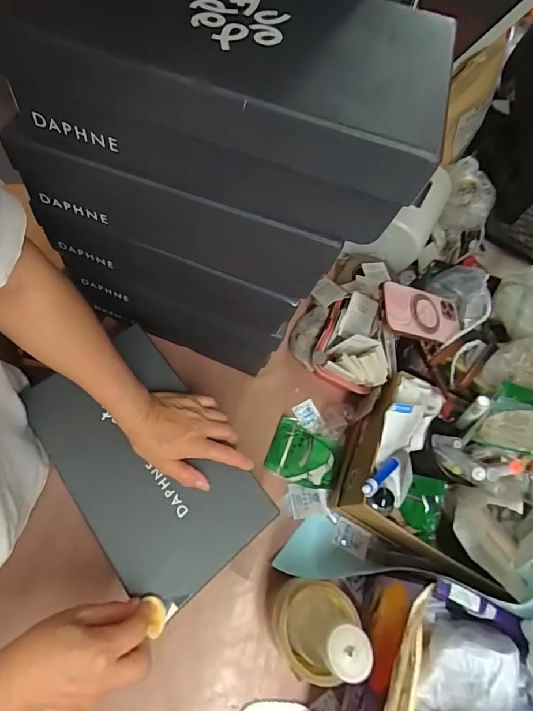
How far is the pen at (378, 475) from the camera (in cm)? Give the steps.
Opposite edges: (396, 457), (363, 495)
True size across the view ≈ 5.9 cm
Size in pixels = sqrt((396 - 363)^2 + (495 - 457)^2) = 50 px
Focal length ≈ 410 px
Distance = focal length * true size / size in pixels = 410 * 5.9 / 50 = 48.4 cm
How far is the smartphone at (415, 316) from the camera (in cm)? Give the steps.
Opposite edges: (380, 304), (459, 327)
True size across the view ≈ 11.7 cm
Size in pixels = sqrt((459 - 380)^2 + (327 - 304)^2) = 82 px
Distance = focal length * true size / size in pixels = 410 * 11.7 / 82 = 58.5 cm
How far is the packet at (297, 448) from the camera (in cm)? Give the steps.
Opposite edges: (271, 442), (336, 466)
True size across the view ≈ 10.0 cm
Size in pixels = sqrt((336 - 271)^2 + (466 - 442)^2) = 69 px
Distance = focal length * true size / size in pixels = 410 * 10.0 / 69 = 59.4 cm
